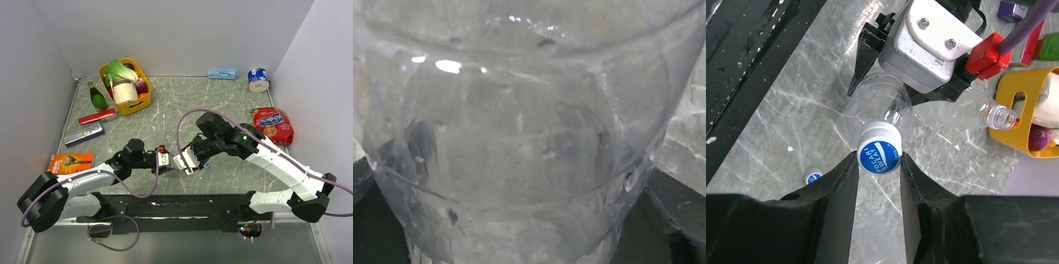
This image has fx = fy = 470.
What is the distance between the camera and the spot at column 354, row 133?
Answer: 28.2 centimetres
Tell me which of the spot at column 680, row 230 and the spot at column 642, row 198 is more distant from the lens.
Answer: The spot at column 642, row 198
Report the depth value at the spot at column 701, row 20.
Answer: 26.8 centimetres
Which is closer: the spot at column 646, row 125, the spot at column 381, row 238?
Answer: The spot at column 381, row 238
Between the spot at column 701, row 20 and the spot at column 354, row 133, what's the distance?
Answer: 21.4 centimetres
